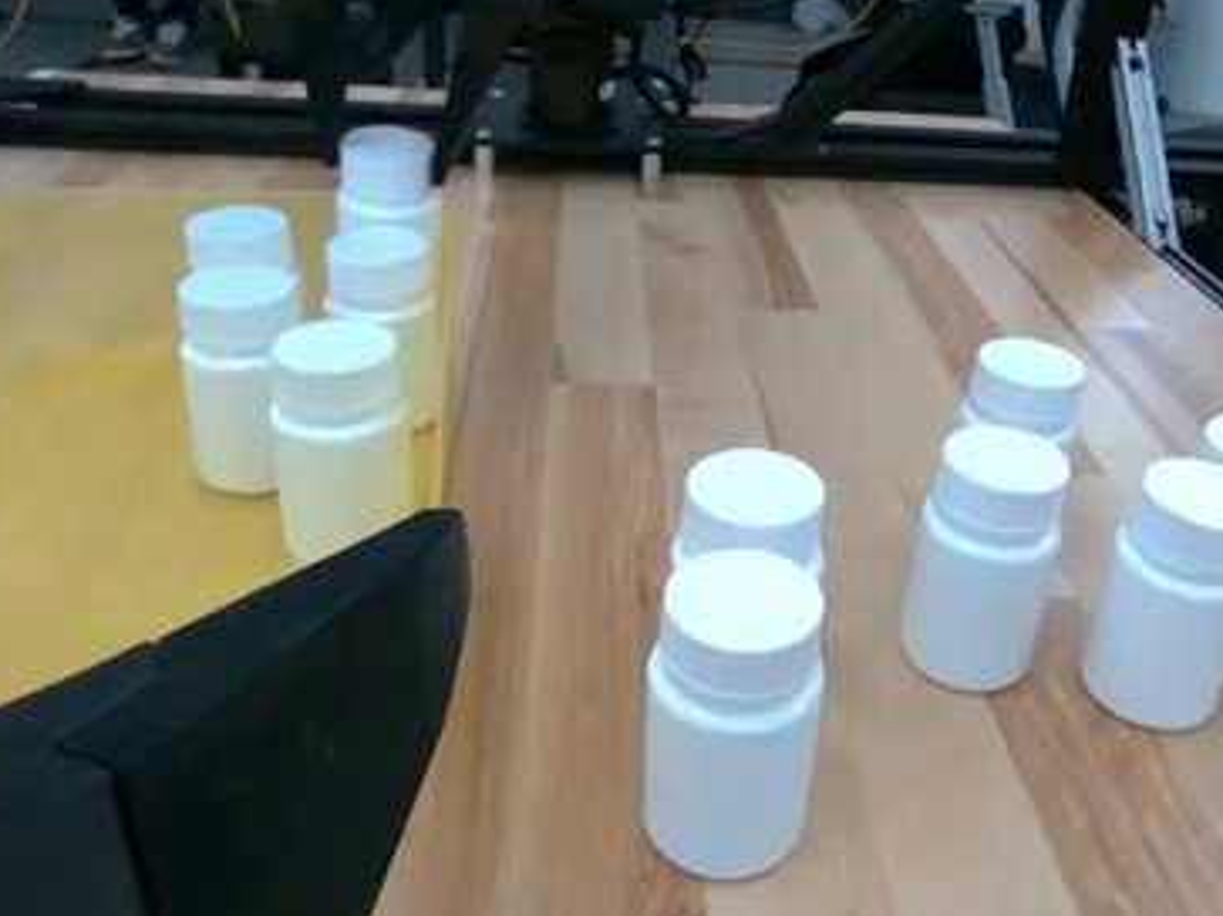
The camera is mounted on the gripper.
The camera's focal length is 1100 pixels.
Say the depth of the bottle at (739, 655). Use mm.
226 mm
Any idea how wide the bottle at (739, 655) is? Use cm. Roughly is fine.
4 cm
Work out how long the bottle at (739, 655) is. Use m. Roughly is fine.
0.08 m
